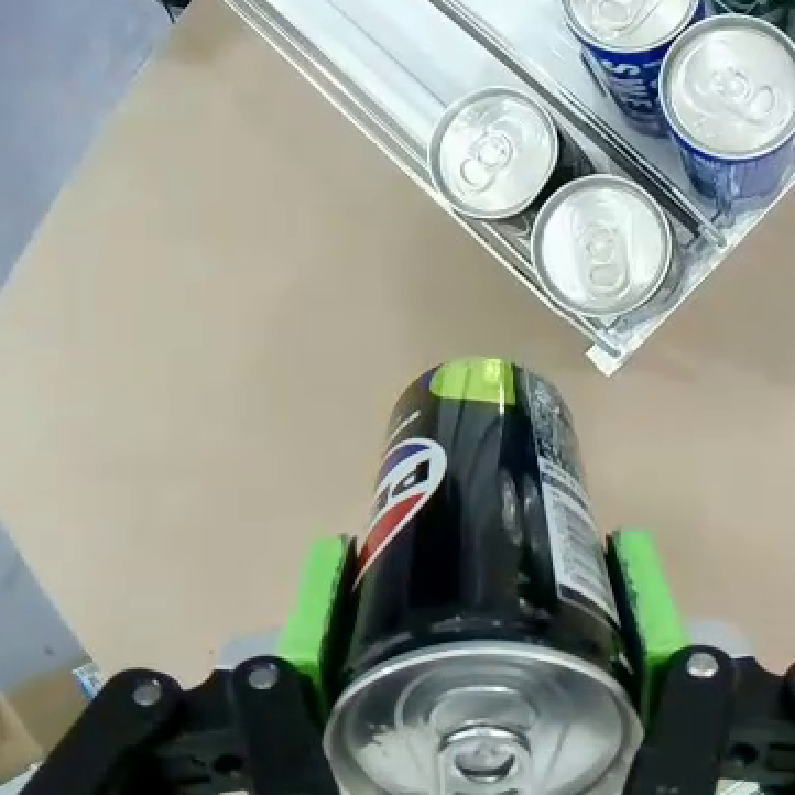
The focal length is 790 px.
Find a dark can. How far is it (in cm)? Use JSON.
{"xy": [485, 710], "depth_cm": 10.6}
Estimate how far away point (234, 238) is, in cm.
47.7
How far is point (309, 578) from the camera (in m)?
0.13
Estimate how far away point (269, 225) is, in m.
0.47
